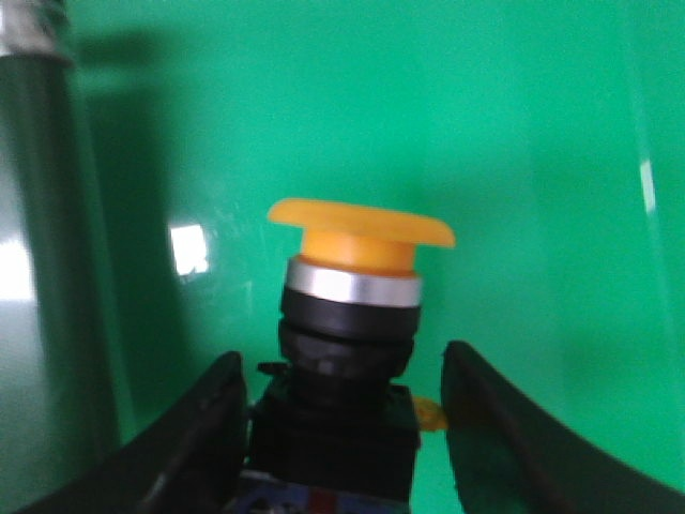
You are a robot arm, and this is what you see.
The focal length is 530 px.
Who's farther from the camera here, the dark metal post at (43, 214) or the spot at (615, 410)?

The spot at (615, 410)

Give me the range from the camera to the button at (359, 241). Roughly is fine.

10 cm

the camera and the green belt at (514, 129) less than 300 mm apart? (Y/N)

Y

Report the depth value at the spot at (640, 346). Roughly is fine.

21 cm

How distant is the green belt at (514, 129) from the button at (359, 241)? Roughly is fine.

12 cm

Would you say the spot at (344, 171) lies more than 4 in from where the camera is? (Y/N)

Y

